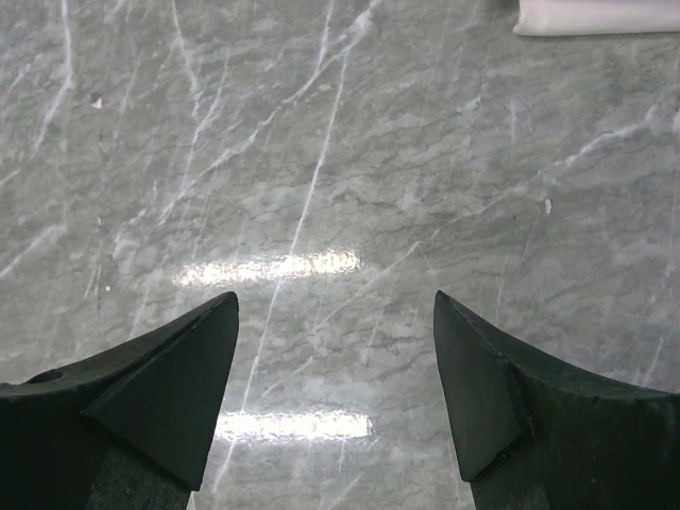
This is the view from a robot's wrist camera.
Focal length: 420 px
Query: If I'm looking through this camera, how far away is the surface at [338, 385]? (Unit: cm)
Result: About 27.8 centimeters.
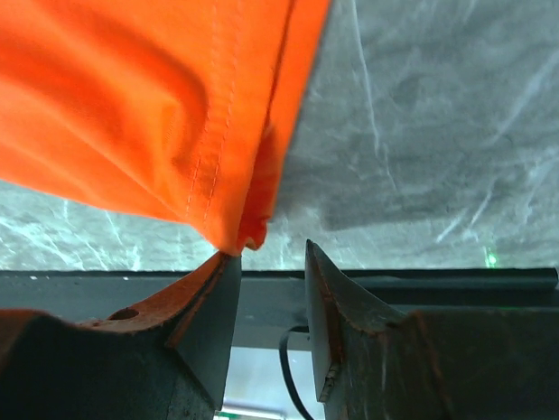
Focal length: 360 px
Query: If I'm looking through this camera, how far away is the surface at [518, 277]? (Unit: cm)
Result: About 16.4 centimeters.
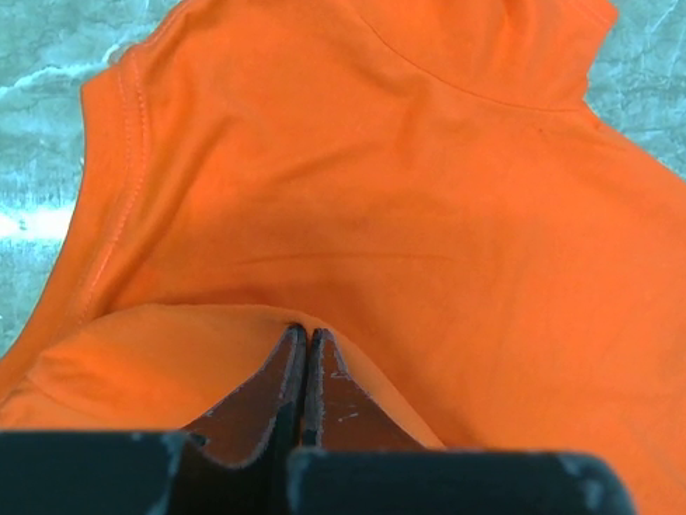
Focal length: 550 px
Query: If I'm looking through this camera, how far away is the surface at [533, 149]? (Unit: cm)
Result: About 34.6 centimeters.
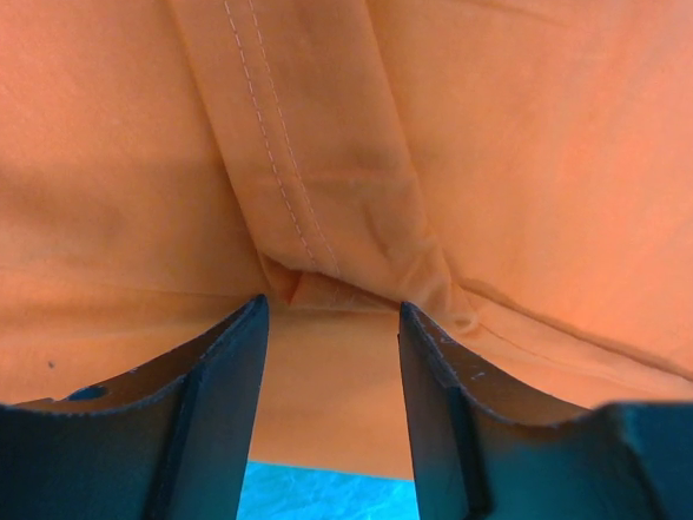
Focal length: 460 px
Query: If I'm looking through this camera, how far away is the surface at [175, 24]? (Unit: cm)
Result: About 11.3 centimeters.
